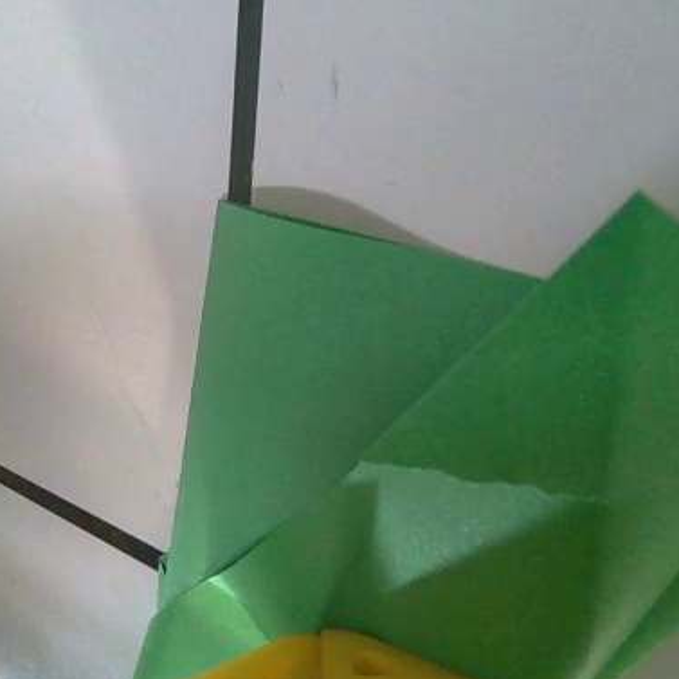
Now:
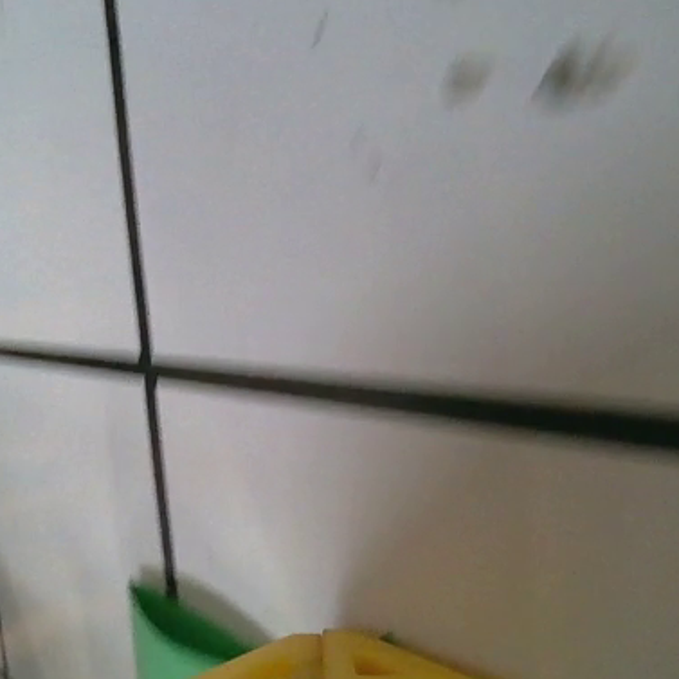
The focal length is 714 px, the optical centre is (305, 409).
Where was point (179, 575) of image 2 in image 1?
[261, 137]
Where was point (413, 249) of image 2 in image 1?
out of view
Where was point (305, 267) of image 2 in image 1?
out of view
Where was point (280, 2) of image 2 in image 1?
out of view
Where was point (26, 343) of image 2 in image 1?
out of view
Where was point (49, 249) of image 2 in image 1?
out of view
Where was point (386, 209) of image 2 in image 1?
out of view
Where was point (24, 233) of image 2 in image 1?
out of view
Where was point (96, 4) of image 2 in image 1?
out of view
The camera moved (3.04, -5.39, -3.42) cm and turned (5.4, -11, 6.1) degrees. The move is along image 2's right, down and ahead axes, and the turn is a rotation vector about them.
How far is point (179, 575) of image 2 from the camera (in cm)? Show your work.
Match in image 1: (261, 137)
Lens distortion: small
With the camera's turn undone = (261, 137) rotated by (-5.4, 11, -6.1) degrees = (373, 210)
Shift in y = 210 − 575 = -365 px
Pixels from centre = 210 − 409 = -199 px
Depth = (focal length × move down − pixels from centre × move ahead) / shift = (714 × (-5.39) − (-199) × (-3.42)) / (-365) = (-3848.46 − 680.58) / (-365) = -4529.04 / (-365) = 12.4 cm
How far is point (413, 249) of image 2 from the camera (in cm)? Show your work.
Match in image 1: out of view, so can't triangulate
Depth by eye ≈ 7.5 cm
